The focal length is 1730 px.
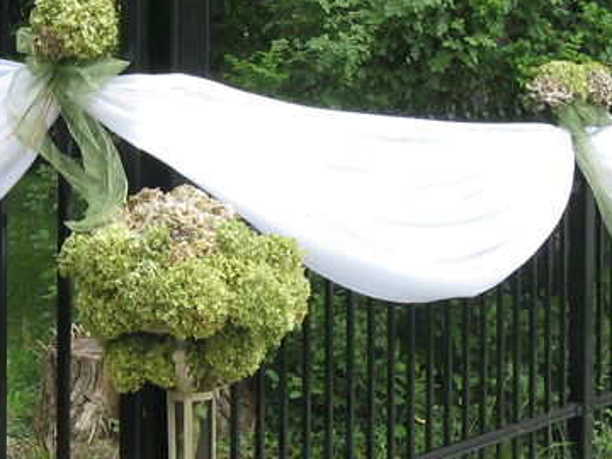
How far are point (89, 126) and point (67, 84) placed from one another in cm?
12

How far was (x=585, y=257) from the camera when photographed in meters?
6.93

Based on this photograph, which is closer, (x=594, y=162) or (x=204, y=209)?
(x=204, y=209)

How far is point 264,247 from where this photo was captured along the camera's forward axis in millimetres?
4204

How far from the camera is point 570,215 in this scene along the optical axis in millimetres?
6939

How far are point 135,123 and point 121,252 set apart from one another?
1.42 feet

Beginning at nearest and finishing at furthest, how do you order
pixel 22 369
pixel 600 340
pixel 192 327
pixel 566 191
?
pixel 192 327
pixel 566 191
pixel 600 340
pixel 22 369

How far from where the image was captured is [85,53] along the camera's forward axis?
424 cm

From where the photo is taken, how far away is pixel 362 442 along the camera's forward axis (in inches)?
305

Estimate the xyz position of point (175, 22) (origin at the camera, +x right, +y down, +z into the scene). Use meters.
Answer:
(-0.34, -0.54, 4.54)

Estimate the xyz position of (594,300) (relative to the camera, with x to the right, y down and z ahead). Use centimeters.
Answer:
(112, 28, 701)

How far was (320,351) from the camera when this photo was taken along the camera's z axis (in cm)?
738

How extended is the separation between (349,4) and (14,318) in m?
4.91

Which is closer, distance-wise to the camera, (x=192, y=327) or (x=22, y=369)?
(x=192, y=327)

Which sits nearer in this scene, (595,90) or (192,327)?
(192,327)

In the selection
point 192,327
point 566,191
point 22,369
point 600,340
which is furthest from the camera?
point 22,369

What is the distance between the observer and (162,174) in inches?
177

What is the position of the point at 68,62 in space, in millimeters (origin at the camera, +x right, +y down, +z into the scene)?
(-592, -419, 4305)

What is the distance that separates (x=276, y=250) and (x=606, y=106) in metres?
2.73

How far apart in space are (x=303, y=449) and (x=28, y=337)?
4.25 m

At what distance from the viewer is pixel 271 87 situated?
310 inches

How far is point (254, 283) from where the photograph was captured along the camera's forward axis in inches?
159

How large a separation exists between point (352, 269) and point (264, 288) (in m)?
0.82
